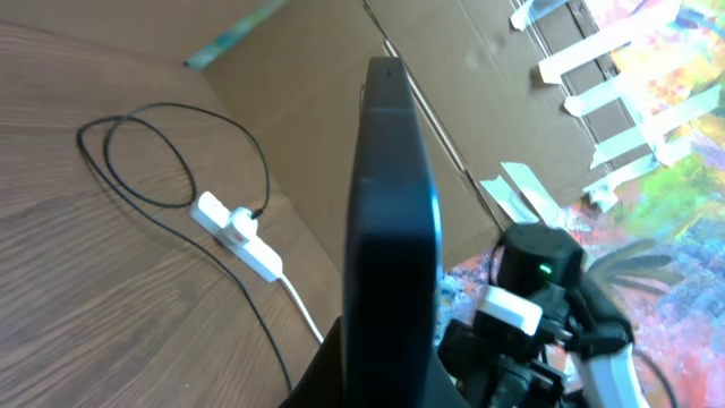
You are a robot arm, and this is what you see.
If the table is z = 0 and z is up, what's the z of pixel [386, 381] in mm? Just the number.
344
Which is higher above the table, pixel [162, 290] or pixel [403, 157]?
pixel [403, 157]
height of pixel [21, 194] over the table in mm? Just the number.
0
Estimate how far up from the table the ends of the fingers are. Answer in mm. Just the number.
329
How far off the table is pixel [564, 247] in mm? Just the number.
433
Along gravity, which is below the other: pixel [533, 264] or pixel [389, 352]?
pixel [389, 352]
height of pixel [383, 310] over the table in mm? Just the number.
351
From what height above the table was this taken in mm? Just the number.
367
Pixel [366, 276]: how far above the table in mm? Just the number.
352
